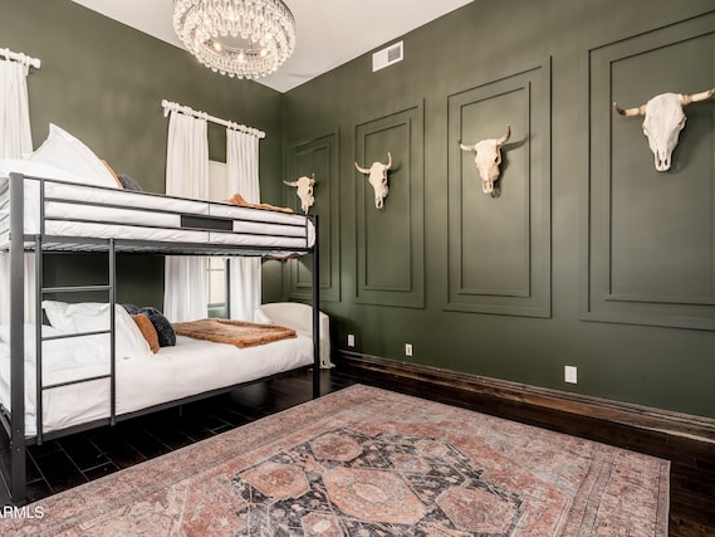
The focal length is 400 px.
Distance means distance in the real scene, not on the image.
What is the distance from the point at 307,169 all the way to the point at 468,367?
305 cm

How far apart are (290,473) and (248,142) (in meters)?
3.92

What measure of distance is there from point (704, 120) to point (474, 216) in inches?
64.6

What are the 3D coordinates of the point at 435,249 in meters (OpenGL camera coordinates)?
(0.75, 0.18, -3.86)

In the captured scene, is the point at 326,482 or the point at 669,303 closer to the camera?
the point at 326,482

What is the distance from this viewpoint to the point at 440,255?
12.5 ft

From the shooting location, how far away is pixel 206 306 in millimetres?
4355

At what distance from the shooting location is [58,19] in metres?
3.40

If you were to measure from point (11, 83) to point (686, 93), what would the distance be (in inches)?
193

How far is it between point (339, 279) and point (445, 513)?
10.3 feet

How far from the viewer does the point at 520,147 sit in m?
3.33

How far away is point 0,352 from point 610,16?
465cm

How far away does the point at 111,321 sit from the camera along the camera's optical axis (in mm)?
2185

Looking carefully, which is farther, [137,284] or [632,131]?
[137,284]

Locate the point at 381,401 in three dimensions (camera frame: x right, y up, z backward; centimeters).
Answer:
(19, -107, -319)

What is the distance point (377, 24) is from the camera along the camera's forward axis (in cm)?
394

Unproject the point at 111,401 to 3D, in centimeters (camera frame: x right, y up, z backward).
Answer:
(-135, -73, -218)

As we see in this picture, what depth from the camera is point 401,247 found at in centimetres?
412

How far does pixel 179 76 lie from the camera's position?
4233 millimetres

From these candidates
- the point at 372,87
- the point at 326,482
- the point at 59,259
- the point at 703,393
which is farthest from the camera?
the point at 372,87

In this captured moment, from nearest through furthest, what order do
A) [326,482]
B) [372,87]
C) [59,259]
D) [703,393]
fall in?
1. [326,482]
2. [703,393]
3. [59,259]
4. [372,87]

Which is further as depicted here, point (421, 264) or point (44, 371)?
point (421, 264)

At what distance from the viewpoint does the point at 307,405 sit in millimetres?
3105
